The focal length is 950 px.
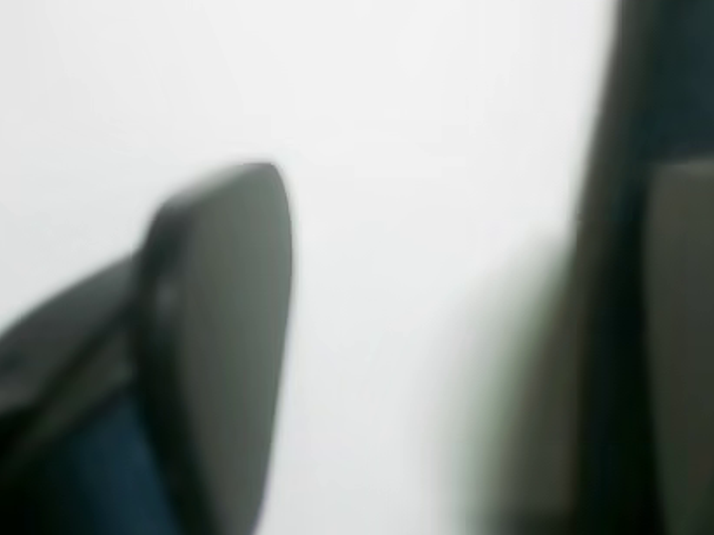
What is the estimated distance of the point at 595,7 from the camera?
0.117 meters

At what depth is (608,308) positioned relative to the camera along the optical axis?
0.425 ft

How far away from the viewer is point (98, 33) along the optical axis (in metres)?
0.108

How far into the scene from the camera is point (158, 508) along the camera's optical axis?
0.311ft

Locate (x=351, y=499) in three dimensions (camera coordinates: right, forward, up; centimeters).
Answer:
(0.0, 13.2, -3.2)

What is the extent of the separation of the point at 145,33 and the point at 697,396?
0.071 metres

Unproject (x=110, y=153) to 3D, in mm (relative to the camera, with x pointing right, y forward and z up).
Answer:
(-27, 112, 13)

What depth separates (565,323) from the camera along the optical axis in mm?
131

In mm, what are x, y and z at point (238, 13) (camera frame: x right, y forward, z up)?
(-13, 110, 29)

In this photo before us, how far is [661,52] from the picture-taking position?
0.118 m

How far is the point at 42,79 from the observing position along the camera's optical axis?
108 mm

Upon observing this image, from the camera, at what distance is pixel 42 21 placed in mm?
106

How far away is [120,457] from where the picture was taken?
8.7 cm

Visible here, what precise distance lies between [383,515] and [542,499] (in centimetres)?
2.5
